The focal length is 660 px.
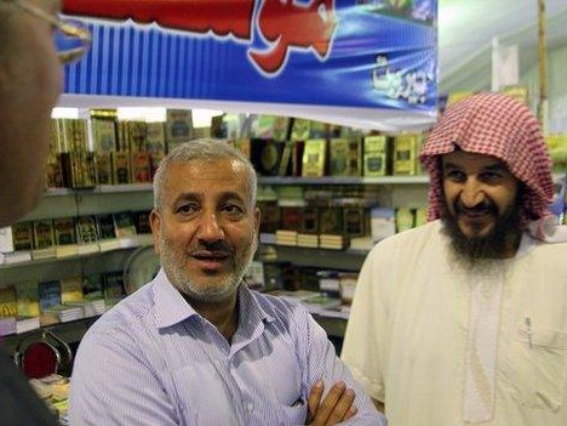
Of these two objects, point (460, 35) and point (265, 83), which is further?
point (460, 35)

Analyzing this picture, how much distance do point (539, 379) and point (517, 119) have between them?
0.77m

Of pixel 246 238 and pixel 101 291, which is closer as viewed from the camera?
pixel 246 238

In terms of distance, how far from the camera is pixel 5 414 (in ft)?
1.46

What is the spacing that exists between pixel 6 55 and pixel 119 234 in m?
4.20

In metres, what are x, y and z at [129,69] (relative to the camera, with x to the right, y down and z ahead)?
(-0.48, -0.44, 2.03)

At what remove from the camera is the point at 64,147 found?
4.25 m

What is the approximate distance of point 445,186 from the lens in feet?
6.85

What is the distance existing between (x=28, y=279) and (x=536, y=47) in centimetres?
710

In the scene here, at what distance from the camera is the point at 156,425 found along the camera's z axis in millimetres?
1340

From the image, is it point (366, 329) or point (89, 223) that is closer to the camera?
point (366, 329)

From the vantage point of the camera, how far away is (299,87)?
2527mm

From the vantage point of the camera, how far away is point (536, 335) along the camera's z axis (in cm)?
190

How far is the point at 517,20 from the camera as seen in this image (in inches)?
287

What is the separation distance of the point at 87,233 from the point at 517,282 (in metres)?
3.19

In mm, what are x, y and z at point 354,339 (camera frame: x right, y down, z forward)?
(234, 417, 2171)

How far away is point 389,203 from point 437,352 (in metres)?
3.34

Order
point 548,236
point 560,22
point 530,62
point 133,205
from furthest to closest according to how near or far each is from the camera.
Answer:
1. point 530,62
2. point 560,22
3. point 133,205
4. point 548,236

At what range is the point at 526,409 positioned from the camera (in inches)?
73.2

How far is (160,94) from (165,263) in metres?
0.70

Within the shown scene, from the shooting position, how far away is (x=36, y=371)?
11.1ft

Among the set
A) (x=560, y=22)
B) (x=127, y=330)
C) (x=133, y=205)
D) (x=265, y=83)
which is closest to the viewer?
(x=127, y=330)

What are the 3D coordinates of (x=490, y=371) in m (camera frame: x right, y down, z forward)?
(0.60, 0.46, 1.91)
